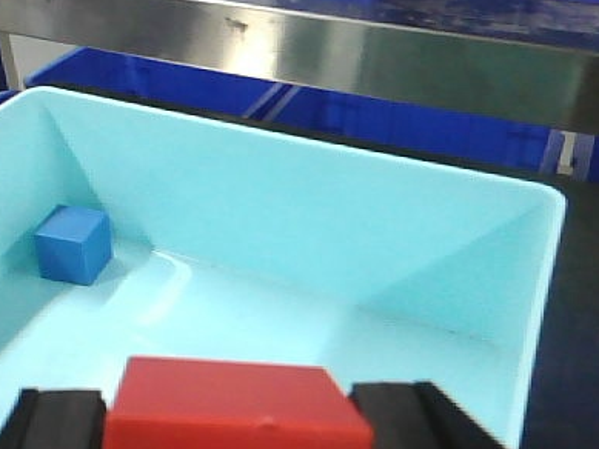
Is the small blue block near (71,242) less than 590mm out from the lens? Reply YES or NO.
YES.
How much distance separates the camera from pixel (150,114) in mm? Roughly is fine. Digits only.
441
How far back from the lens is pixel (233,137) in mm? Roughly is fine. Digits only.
428
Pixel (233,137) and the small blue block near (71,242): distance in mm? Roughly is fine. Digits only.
116
